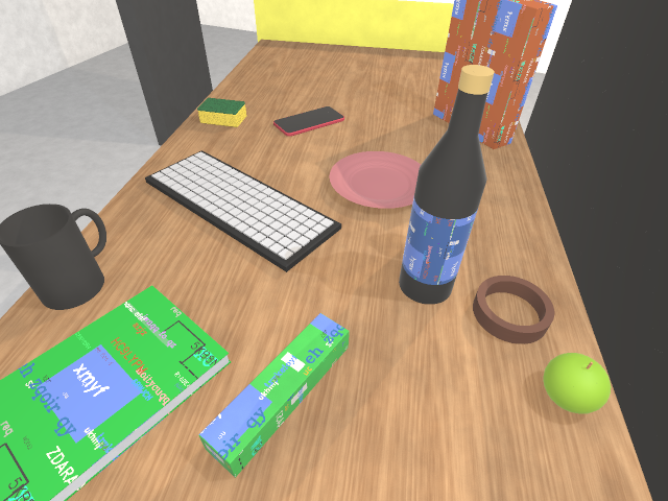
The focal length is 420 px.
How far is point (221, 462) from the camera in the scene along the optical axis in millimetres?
411

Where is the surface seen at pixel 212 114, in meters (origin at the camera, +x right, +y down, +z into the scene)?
(-0.270, -0.303, 0.930)

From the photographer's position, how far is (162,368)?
18.68 inches

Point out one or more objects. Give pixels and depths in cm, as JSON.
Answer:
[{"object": "bottle", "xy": [447, 196], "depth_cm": 45.4}, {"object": "plate", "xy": [376, 179], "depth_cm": 79.2}, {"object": "box", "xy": [500, 48], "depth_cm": 79.1}]

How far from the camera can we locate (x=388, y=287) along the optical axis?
0.597 m

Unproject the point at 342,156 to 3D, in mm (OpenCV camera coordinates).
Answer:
(18, -194, 859)

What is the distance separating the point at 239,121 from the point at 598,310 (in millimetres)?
866

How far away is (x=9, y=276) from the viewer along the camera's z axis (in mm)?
1672

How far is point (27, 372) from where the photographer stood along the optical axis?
0.469m

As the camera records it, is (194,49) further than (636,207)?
Yes

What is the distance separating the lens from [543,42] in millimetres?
764

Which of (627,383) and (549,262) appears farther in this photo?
(627,383)

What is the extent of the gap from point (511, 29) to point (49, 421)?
903 mm

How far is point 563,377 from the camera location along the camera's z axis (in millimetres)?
442

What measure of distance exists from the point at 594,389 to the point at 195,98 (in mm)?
2730

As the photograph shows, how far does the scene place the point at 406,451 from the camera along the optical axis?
43.2 centimetres

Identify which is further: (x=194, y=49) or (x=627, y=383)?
(x=194, y=49)

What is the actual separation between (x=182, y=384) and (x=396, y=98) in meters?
0.874
